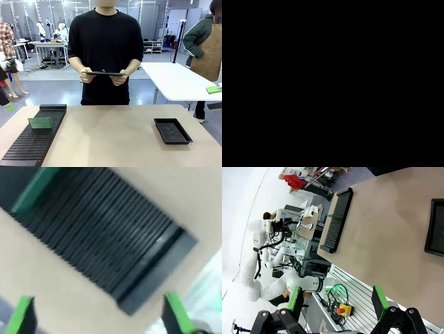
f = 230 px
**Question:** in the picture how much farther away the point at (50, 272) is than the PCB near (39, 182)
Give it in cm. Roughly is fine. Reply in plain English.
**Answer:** The point at (50, 272) sits deeper in the scene than the PCB near (39, 182), by 8cm.

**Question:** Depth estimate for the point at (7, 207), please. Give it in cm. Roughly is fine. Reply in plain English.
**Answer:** The scene depth at the point at (7, 207) is 38cm.

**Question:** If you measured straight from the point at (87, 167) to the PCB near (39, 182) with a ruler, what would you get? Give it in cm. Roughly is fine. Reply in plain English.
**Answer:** The direct distance between the point at (87, 167) and the PCB near (39, 182) works out to 9cm.

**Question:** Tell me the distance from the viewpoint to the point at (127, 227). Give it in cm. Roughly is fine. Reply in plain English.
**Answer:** The point at (127, 227) lies at roughly 38cm from the camera.

